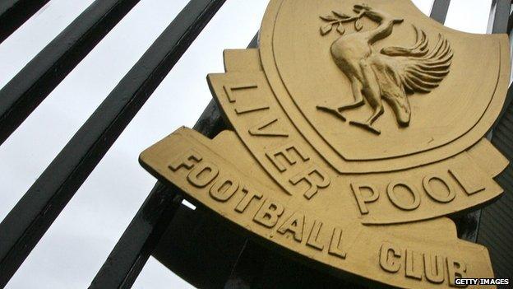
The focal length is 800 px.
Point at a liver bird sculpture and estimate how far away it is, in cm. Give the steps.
Pixel: (385, 67)
Opposite edges: (321, 32), (436, 86)
Size in pixels = sqrt((436 - 321)**2 + (86 - 32)**2) = 127 px
Real size ~ 23.0 cm
Distance from the camera = focal length * real size / size in pixels = 800 * 23.0 / 127 = 144.9 cm
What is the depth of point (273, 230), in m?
1.149
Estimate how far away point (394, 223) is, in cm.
120.1
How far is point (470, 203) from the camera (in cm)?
124.9
